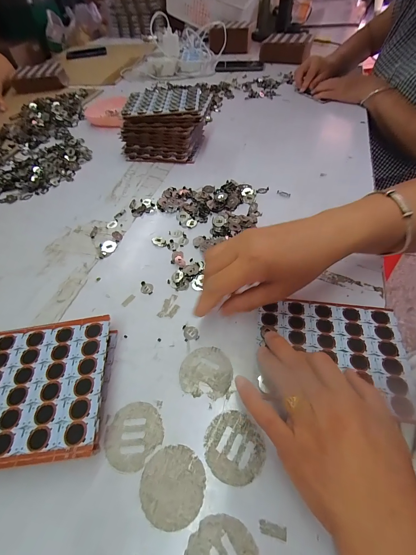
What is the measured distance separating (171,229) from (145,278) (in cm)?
10.1

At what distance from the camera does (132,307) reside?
321 mm

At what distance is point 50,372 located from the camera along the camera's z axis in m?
0.241

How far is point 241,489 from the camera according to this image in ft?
0.680

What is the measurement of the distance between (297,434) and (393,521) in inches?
2.56

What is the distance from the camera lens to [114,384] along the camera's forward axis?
0.873 feet

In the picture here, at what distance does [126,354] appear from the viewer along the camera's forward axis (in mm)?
285

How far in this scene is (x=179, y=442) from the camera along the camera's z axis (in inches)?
9.08

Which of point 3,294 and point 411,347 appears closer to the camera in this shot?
point 3,294

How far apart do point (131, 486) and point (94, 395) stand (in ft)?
0.266

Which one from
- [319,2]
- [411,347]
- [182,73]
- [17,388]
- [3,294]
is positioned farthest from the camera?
[319,2]

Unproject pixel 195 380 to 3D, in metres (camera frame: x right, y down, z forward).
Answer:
(-0.013, 0.106, 0.262)

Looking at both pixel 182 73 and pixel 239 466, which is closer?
pixel 239 466

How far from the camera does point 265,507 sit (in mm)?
200

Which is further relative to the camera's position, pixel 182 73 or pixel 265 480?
pixel 182 73

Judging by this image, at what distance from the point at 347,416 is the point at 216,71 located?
3.559 feet

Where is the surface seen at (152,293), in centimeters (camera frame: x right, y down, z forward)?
(-7.2, 2.0, 33.2)

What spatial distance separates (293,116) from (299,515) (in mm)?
764

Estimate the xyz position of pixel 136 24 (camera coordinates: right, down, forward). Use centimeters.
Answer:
(-35.9, -127.1, 128.1)

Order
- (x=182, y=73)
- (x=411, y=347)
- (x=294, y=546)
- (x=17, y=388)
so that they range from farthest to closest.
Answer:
(x=411, y=347) → (x=182, y=73) → (x=17, y=388) → (x=294, y=546)

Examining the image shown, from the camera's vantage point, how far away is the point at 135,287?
340 mm

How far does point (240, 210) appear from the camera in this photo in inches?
16.62

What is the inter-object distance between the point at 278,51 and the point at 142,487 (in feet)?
3.816
